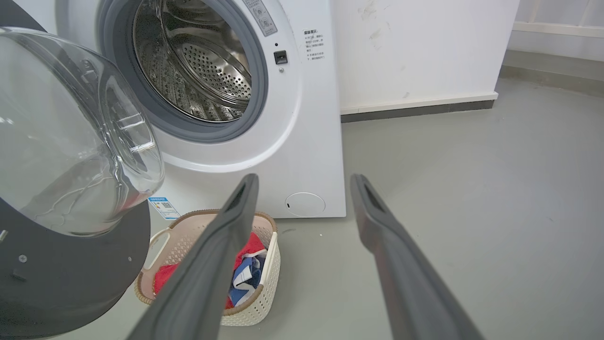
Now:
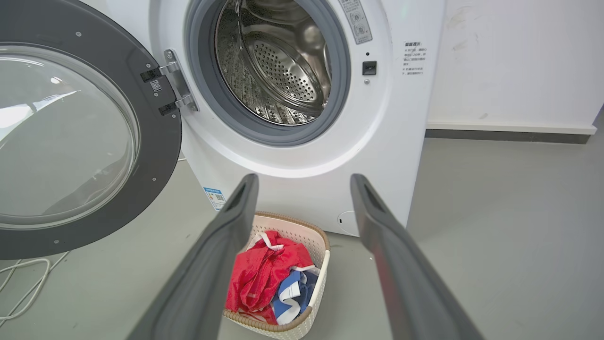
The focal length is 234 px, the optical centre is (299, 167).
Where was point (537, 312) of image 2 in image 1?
[463, 253]
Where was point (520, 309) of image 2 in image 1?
[449, 252]
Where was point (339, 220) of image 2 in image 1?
[287, 204]
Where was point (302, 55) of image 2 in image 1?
[231, 54]
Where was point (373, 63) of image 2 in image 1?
[283, 52]
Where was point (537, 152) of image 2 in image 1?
[454, 121]
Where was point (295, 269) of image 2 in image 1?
[247, 256]
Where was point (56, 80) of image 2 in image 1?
out of view
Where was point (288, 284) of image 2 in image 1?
[240, 270]
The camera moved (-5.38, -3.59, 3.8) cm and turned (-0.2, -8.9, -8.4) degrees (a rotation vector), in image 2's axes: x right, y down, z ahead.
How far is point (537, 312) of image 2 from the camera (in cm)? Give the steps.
Match in image 1: (463, 253)
Lens distortion: too large to triangulate
Depth ~ 46.5 cm
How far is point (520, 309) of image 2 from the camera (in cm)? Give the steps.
Match in image 1: (449, 252)
Lens distortion: too large to triangulate
Depth ~ 47.6 cm
